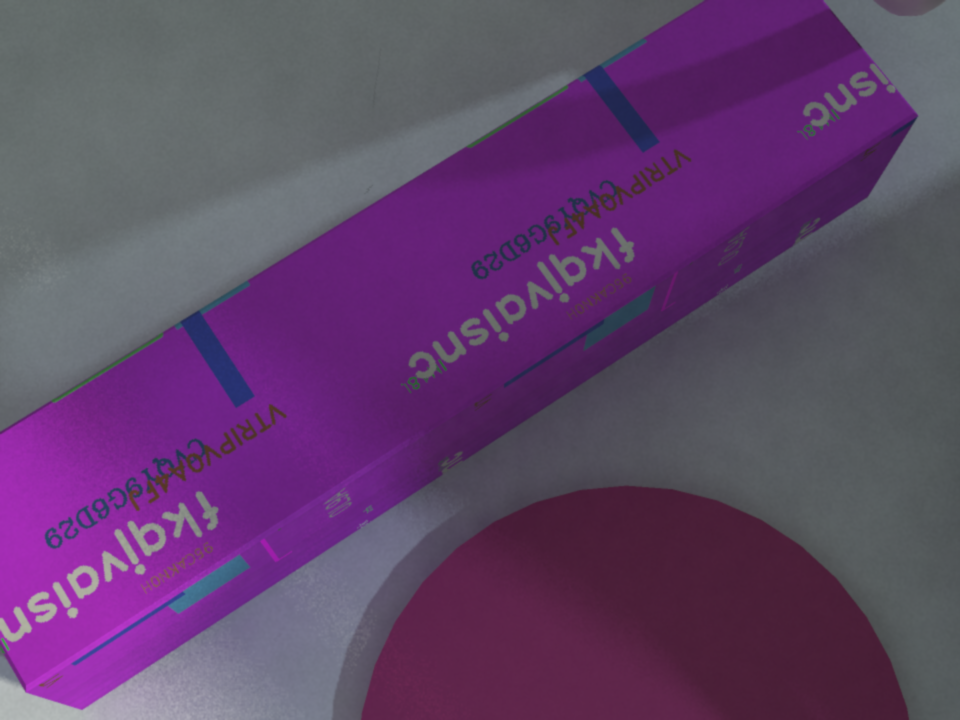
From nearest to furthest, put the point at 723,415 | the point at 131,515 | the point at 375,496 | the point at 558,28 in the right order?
the point at 131,515, the point at 375,496, the point at 723,415, the point at 558,28

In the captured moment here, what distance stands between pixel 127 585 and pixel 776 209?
0.133 meters

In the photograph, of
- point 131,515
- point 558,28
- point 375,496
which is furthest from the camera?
point 558,28

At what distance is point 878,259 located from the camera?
0.320 m

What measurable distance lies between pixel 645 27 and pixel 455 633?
13.7 cm

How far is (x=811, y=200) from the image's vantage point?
0.293 meters

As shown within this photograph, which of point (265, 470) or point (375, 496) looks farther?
point (375, 496)

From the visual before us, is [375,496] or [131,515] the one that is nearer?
[131,515]

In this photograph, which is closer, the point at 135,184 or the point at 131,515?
the point at 131,515

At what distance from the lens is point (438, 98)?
0.330m

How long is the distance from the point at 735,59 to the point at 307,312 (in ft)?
0.304

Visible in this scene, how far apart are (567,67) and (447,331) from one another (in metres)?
0.087

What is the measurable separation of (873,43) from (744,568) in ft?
0.393

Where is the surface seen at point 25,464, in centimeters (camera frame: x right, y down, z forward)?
(-7.8, 1.8, 26.5)

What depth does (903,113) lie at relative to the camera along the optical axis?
285 millimetres

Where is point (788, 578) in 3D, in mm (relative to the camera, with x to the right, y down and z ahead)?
(59, 42, 296)

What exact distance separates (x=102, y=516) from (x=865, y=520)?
14.6 cm

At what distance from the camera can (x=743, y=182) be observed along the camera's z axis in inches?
11.07

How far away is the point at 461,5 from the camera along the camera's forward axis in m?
0.337

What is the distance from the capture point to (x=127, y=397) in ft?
0.882

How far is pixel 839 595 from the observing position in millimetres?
295

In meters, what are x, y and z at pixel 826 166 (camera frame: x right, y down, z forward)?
(0.063, -0.035, 0.282)

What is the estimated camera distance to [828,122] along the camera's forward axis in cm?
28.5
